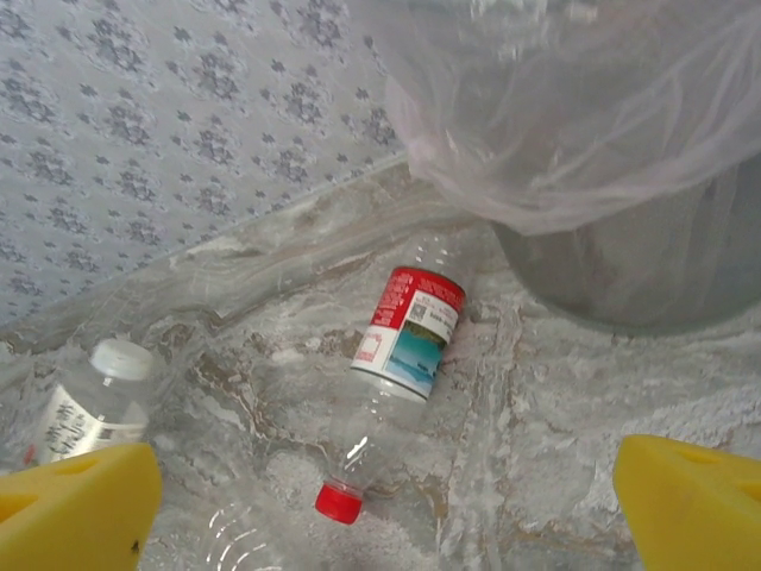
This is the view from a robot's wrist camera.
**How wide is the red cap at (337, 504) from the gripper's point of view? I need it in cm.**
1.9 centimeters

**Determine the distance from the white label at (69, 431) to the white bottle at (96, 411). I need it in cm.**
2.3 centimeters

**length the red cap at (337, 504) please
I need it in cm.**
3.1 centimeters

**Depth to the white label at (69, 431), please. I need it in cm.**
32.7 centimeters

